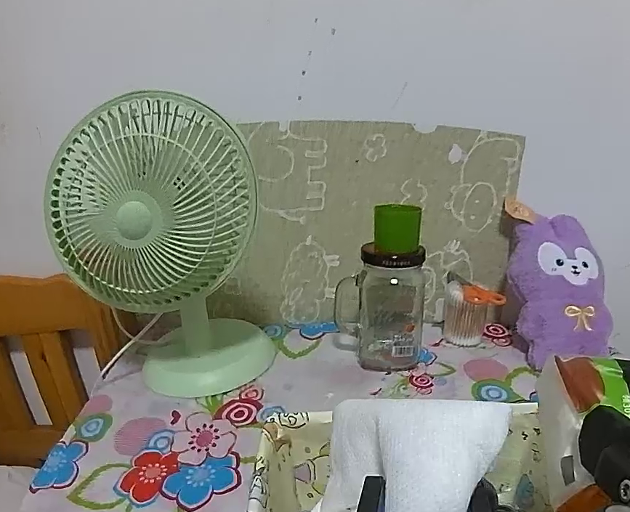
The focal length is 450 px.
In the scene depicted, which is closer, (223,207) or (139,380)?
(223,207)

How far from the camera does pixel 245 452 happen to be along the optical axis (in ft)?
1.235

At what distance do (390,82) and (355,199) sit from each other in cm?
16.4

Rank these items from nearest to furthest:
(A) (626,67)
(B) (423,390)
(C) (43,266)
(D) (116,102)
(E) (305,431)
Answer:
(E) (305,431) → (D) (116,102) → (B) (423,390) → (A) (626,67) → (C) (43,266)

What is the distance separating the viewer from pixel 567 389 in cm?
11.7

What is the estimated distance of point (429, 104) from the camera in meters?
0.552

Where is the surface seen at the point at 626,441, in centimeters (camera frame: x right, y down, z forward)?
(7.3, 4.1, 8.0)

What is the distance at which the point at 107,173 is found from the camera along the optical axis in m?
0.365

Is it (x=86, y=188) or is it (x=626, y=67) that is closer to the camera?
(x=86, y=188)

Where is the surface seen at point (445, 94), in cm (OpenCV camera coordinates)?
(15.5, -22.0, 54.6)

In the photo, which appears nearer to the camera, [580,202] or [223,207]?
[223,207]

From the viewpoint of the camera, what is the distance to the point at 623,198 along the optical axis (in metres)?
0.557

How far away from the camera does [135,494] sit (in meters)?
0.327

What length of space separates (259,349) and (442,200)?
0.306m

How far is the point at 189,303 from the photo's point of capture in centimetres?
44.1

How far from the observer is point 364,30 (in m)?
0.531

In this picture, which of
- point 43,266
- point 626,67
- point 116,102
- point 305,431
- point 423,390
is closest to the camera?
point 305,431

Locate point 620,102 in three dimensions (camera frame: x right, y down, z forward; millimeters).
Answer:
(413, -258, 518)

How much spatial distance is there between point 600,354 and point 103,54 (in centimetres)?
79.1

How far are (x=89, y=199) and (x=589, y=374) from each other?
0.402m

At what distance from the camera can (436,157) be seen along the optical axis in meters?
0.572

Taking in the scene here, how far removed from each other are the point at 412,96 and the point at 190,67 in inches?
11.54

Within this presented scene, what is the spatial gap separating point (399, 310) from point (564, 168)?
32.8cm
